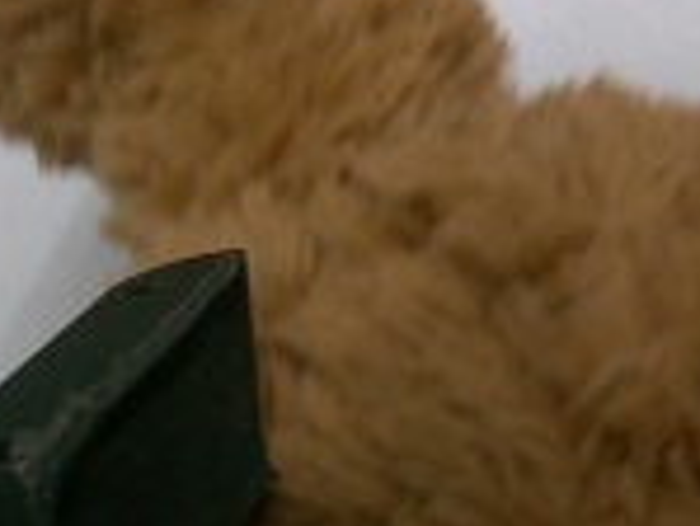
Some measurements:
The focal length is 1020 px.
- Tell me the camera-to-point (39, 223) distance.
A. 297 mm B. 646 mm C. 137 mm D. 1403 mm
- A.
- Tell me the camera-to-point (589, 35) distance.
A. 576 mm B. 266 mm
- B.
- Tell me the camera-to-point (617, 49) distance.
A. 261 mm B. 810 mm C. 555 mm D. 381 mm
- A.
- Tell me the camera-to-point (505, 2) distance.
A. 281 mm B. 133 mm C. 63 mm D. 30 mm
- A.
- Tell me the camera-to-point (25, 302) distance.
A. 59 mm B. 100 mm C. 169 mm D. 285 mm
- D.
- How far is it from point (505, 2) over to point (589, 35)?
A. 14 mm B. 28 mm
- B.
